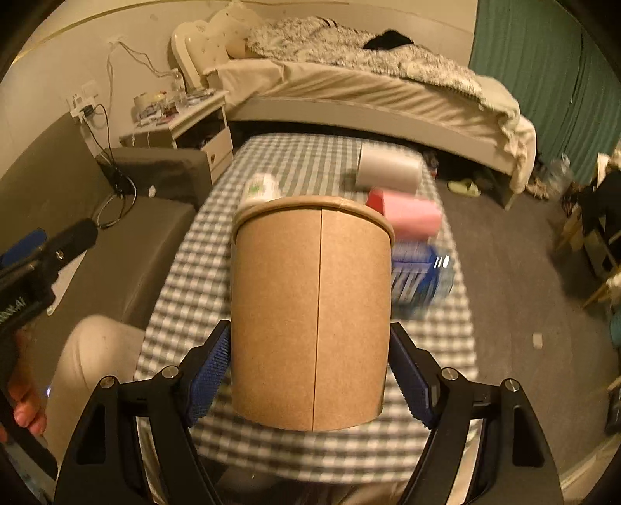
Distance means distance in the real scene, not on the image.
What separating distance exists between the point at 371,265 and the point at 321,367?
0.044 metres

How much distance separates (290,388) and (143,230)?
74.1 cm

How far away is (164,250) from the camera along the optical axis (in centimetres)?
59.0

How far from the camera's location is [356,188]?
0.382 meters

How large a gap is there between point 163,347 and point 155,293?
434 millimetres

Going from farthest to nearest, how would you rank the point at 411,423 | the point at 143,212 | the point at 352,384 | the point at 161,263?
1. the point at 143,212
2. the point at 161,263
3. the point at 411,423
4. the point at 352,384

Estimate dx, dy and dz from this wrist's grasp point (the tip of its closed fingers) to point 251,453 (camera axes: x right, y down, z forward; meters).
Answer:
(-0.056, 0.145, 0.038)

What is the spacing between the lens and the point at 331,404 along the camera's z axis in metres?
0.075

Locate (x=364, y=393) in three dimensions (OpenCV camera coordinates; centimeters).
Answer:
(2.1, 5.1, 8.1)

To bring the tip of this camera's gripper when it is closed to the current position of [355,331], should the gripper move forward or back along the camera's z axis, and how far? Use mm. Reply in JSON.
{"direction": "back", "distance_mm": 44}

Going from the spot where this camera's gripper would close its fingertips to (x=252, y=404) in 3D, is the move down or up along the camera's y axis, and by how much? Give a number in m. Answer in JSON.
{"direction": "down", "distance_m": 0.020}

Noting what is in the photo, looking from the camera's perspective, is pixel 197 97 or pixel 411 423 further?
pixel 197 97

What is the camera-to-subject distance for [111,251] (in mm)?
557

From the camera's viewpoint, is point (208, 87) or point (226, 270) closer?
point (226, 270)

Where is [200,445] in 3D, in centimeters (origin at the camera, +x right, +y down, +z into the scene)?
(-10.9, 18.3, 16.6)

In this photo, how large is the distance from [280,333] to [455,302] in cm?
26.5

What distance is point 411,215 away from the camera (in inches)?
10.84

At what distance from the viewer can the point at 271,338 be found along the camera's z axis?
0.084m

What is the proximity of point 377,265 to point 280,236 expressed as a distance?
4.1cm

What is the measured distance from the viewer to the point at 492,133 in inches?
33.31

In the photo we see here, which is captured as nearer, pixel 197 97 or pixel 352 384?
pixel 352 384

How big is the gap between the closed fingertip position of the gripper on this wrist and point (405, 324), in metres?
0.163

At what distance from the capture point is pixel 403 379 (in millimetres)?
83

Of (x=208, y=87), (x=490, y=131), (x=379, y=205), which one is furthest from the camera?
(x=208, y=87)

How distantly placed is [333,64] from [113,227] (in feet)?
4.044

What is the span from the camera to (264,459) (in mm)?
165

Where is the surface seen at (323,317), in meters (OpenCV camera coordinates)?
(0.005, 0.020, 0.083)
